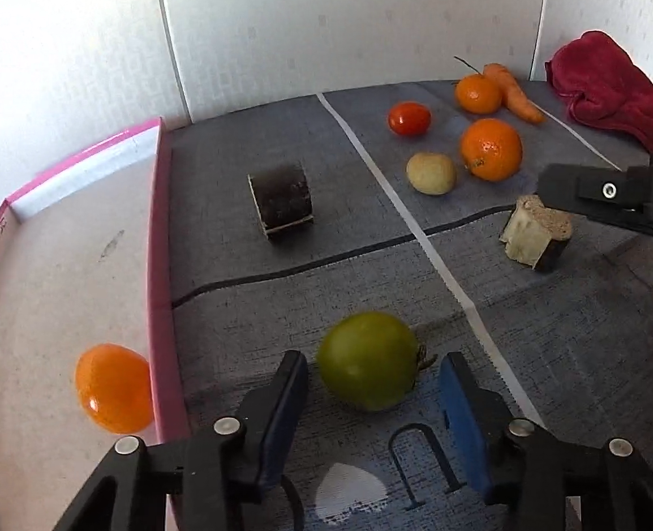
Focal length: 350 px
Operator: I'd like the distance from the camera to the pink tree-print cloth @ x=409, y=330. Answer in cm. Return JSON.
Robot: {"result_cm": null}
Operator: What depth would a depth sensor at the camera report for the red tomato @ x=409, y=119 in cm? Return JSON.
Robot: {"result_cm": 22.3}
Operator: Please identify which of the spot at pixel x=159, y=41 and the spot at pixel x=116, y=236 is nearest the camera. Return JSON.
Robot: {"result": "spot at pixel x=116, y=236"}
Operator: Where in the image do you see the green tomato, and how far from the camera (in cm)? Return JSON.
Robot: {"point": [367, 360], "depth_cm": 9.9}
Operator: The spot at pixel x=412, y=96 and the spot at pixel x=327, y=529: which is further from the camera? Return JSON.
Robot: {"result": "spot at pixel x=412, y=96"}
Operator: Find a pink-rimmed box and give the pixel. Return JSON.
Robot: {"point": [159, 270]}
